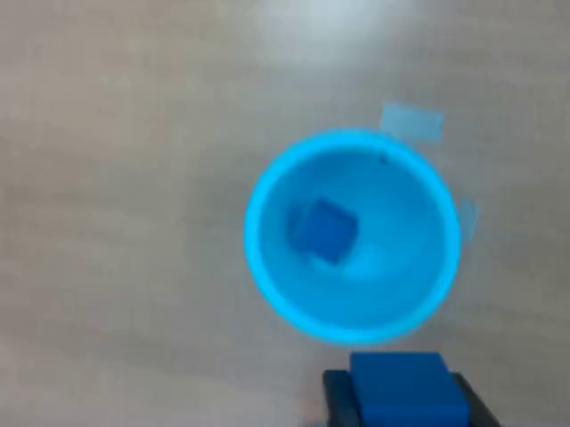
**From where this photo was taken, how far away is the spot at (x=63, y=294)? Reply in plain English.**
From the lens, the spot at (x=63, y=294) is about 15.1 inches away.

**Does the spot at (x=124, y=140) or the spot at (x=537, y=68) sit farther from the camera? Reply in plain English.**
Between the spot at (x=124, y=140) and the spot at (x=537, y=68), the object deeper in the scene is the spot at (x=124, y=140).

**In this picture, how far from the camera is the spot at (x=291, y=27)? Reply in plain English.**
The scene depth at the spot at (x=291, y=27) is 12.1 inches.

**Are the camera and the spot at (x=152, y=176) more than 7.5 inches apart? (yes/no)**
Yes.

**What's the range from the camera to the spot at (x=155, y=180)? Reply in plain English.**
The z-distance from the camera to the spot at (x=155, y=180) is 13.7 inches.

**Depth reading at the spot at (x=565, y=353)? Reply in plain English.**
Looking through the camera, the spot at (x=565, y=353) is about 12.4 inches away.

